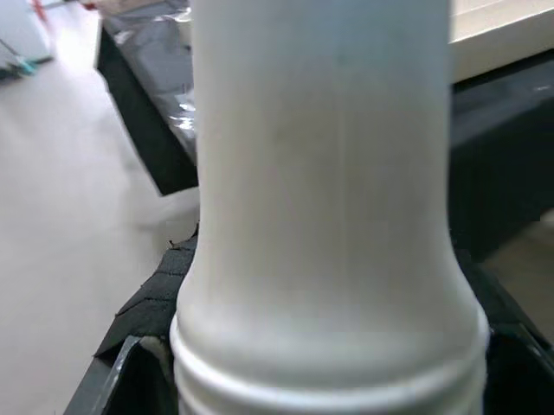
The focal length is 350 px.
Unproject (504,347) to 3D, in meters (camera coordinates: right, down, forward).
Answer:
(0.038, 0.024, 0.060)

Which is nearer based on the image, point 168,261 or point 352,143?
point 352,143

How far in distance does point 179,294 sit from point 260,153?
0.030m

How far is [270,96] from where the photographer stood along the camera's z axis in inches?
2.11

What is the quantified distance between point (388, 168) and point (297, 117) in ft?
0.053

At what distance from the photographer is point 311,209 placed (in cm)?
5.5

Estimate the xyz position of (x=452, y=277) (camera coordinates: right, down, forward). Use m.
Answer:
(0.030, 0.012, 0.061)

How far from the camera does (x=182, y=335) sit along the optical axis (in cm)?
6.0

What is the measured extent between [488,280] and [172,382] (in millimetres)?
63

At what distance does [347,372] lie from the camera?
53 millimetres

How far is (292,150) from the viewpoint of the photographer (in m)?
0.055

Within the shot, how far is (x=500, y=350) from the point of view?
61 mm

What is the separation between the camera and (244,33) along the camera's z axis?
5.4 cm

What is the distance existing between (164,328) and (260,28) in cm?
5.1

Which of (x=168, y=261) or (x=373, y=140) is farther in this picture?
(x=168, y=261)

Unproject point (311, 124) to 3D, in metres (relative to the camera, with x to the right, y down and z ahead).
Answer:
(0.004, -0.012, 0.053)

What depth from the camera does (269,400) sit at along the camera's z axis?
53 mm

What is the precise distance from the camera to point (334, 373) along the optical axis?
53 millimetres

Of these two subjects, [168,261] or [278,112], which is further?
[168,261]

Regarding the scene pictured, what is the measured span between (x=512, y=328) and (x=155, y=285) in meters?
0.066
